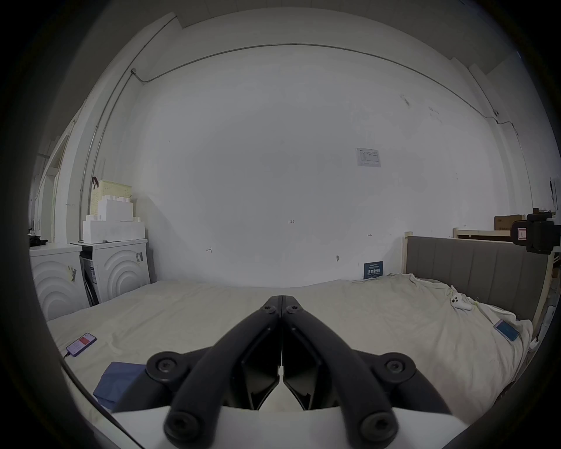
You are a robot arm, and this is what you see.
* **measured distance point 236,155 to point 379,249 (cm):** 136.6
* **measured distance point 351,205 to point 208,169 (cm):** 116.8
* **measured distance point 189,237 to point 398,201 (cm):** 177.0
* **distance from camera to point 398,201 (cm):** 117.3
